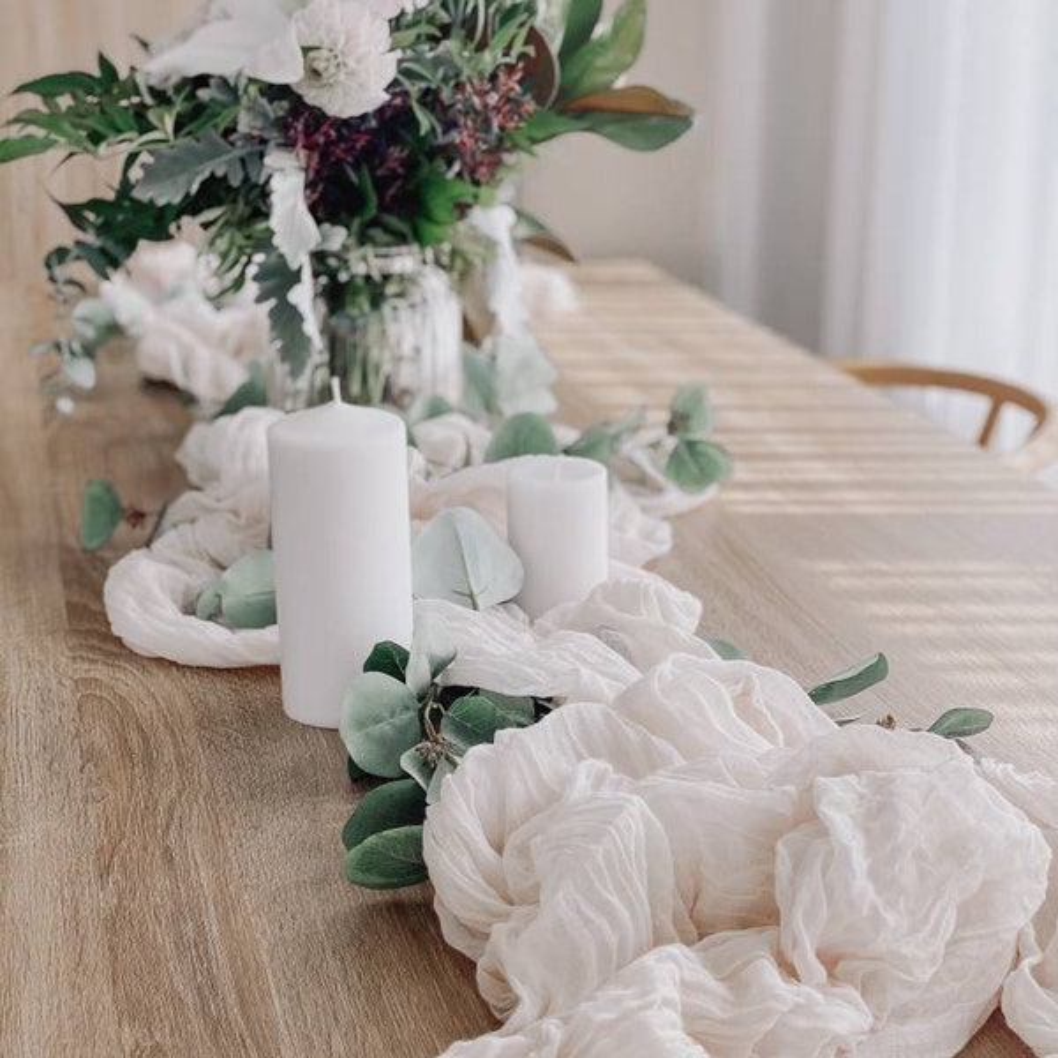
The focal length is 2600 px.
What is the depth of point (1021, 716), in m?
1.35
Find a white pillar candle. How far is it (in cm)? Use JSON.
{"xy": [335, 549], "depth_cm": 131.4}
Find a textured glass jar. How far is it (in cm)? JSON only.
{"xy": [387, 335], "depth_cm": 169.3}
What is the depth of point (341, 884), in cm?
122.8
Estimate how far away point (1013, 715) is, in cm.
135.4
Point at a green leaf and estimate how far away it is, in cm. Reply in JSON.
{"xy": [284, 312], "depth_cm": 157.2}
